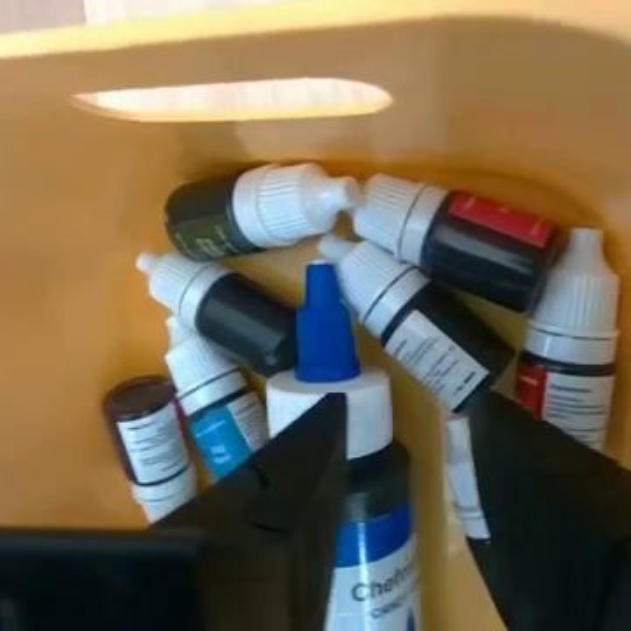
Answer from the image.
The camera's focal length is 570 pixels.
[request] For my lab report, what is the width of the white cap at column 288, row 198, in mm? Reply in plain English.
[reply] The real-world width of the white cap at column 288, row 198 is close to 15 mm.
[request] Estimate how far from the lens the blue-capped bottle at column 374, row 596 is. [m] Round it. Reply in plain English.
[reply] In this image, the depth of the blue-capped bottle at column 374, row 596 is roughly 0.12 m.
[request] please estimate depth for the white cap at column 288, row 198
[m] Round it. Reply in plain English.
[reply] The distance between the lens and the white cap at column 288, row 198 is 0.11 m.
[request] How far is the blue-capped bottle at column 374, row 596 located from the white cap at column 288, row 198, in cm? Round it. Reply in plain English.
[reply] As the crow flies, the blue-capped bottle at column 374, row 596 to the white cap at column 288, row 198 is 8 cm.
